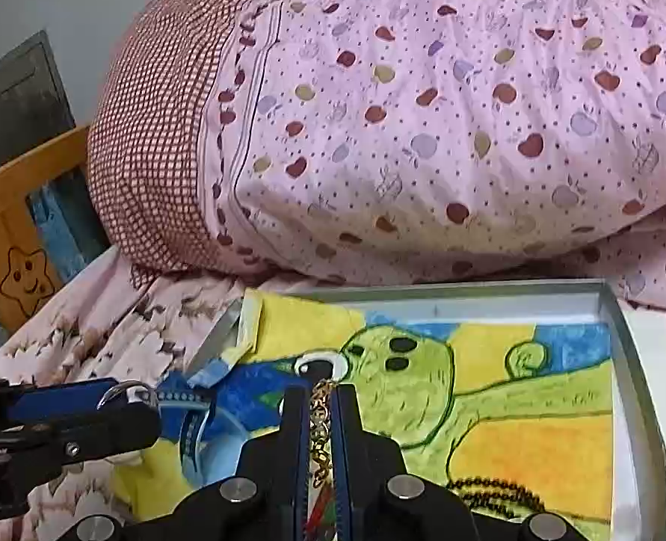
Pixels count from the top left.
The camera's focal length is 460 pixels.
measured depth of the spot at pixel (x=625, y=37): 26.8 centimeters
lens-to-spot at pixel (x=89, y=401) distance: 18.3 centimeters
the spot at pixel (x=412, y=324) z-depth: 40.7 centimeters
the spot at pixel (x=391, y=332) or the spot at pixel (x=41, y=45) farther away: the spot at pixel (x=41, y=45)
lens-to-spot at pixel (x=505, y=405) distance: 30.8 centimeters
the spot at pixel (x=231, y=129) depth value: 43.0 centimeters
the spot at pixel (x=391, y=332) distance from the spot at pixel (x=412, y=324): 2.0 centimeters
